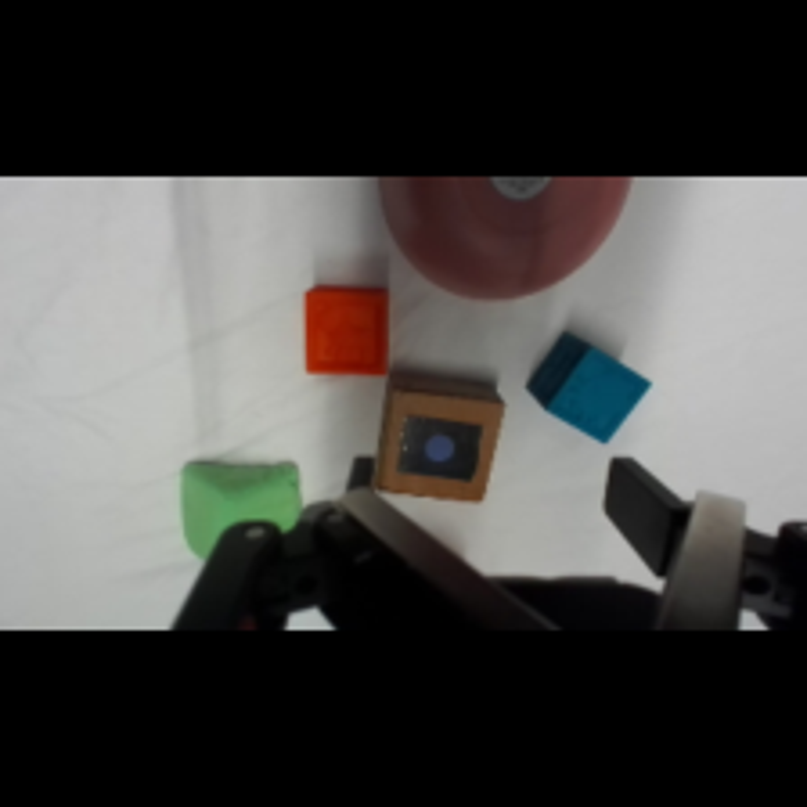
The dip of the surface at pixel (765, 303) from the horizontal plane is 0°.
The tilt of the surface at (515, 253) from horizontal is 15°.
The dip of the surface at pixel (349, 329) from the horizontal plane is 5°.
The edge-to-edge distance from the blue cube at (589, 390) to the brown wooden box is 2.6cm.
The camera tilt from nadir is 18°.
